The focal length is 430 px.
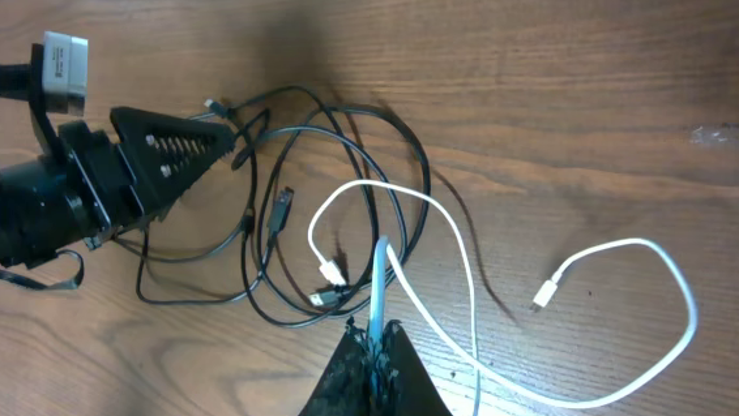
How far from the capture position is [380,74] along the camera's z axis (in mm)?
377

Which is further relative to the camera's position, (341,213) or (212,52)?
(212,52)

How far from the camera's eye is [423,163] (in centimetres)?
35.0

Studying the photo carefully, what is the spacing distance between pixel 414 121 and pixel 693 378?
260 millimetres

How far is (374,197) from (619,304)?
19.8 centimetres

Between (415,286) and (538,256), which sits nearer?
(538,256)

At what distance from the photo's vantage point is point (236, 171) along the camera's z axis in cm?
44.4

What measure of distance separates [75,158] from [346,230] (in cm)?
20.9

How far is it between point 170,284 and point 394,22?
367mm

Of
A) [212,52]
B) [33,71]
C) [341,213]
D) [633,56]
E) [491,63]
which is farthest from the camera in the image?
[212,52]

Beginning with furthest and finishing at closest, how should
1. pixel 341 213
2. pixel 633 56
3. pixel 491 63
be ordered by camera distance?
pixel 341 213
pixel 491 63
pixel 633 56

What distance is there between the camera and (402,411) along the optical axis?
0.205ft

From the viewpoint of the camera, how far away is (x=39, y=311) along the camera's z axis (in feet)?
1.946

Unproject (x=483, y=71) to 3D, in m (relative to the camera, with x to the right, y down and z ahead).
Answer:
(0.090, -0.108, 0.335)

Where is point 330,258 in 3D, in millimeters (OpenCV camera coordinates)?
(-35, 46, 383)

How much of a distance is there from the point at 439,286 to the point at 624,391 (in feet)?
0.457

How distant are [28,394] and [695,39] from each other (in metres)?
0.849

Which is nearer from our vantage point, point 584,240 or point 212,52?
point 584,240

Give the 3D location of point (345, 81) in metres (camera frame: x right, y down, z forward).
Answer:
(-0.023, -0.118, 0.394)

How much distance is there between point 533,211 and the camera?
310 millimetres

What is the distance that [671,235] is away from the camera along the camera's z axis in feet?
0.887

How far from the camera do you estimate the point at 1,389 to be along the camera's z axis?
620 millimetres

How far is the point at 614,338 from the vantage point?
27.9 centimetres
